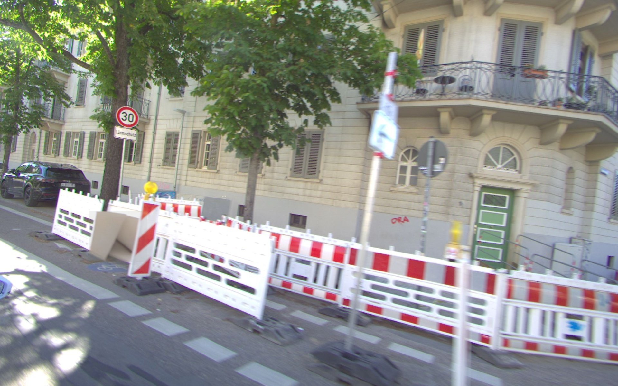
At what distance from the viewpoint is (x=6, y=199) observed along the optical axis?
42.3ft

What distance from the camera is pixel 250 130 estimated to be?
682 cm

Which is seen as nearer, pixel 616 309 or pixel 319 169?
pixel 616 309

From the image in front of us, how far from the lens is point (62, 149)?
21.9 meters

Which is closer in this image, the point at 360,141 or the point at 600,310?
the point at 600,310

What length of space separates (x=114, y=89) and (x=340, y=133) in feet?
24.1

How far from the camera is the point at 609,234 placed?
1126cm

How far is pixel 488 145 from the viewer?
912 centimetres

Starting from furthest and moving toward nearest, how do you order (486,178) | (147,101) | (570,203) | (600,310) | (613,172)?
(147,101) → (613,172) → (570,203) → (486,178) → (600,310)

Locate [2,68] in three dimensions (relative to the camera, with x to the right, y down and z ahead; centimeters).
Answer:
(-1332, -557, 1376)

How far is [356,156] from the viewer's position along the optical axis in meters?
10.4

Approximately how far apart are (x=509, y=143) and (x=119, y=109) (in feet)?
37.3

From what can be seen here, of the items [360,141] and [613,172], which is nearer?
[360,141]

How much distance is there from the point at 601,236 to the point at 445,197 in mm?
6381

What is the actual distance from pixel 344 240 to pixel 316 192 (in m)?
1.90

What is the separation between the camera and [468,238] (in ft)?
29.9

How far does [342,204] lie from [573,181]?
7.28m

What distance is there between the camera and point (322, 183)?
11.1m

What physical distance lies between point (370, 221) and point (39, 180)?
11608 mm

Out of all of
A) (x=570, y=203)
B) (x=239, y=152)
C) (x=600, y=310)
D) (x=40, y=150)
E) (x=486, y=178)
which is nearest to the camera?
(x=600, y=310)

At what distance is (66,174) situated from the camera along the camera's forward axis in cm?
1216

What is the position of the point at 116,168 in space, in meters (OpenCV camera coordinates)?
(-6.33, -1.05, 10.35)

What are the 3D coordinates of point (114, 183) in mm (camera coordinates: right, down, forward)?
(-6382, -558, 10339)
